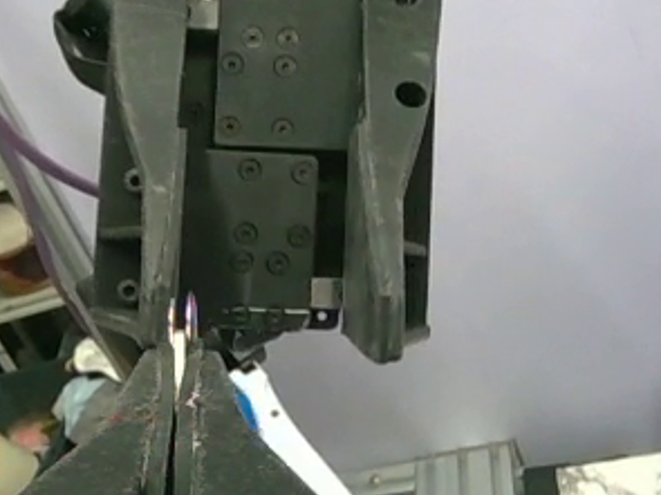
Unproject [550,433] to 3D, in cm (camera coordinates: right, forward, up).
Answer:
(20.0, 83.9, -17.2)

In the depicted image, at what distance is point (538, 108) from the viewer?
2.217 ft

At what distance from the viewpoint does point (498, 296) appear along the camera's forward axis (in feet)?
2.517

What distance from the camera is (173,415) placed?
0.369 ft

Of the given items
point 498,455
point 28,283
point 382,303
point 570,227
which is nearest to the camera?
point 382,303

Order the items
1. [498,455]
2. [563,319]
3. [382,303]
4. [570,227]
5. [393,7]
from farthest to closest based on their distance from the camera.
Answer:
1. [498,455]
2. [563,319]
3. [570,227]
4. [393,7]
5. [382,303]

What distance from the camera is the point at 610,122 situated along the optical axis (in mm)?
676

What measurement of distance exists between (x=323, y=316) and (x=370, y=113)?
0.211 feet

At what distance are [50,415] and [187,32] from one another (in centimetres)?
236.8

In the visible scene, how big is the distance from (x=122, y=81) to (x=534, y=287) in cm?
58.8

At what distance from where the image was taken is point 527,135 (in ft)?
2.255

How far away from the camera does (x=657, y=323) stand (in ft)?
2.501

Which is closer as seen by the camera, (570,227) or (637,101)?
(637,101)

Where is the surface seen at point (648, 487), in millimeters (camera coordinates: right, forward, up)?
(259, 754, -197)

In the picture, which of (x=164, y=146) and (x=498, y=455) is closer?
(x=164, y=146)

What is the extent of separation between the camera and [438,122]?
0.691 m

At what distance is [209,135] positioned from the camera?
0.246 meters

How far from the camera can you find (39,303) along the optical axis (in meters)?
2.514

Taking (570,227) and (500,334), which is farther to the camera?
(500,334)

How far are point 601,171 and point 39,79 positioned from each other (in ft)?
1.475

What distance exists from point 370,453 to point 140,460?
81.0 centimetres

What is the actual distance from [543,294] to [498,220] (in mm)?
81

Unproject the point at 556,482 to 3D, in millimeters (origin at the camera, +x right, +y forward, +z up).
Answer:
(195, 793, -205)
